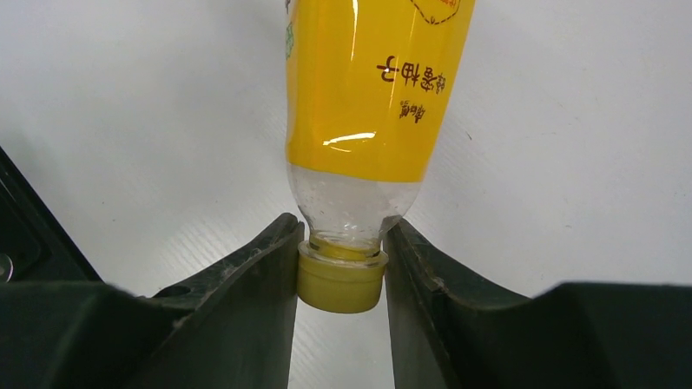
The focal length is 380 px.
### Hey, is the hand aimed at the yellow bottle to within about 4.1 cm?
(A) Yes
(B) No
(B) No

### Where along the depth axis is the yellow bottle, counting from the camera?
(A) 11 cm
(B) 16 cm
(A) 11 cm

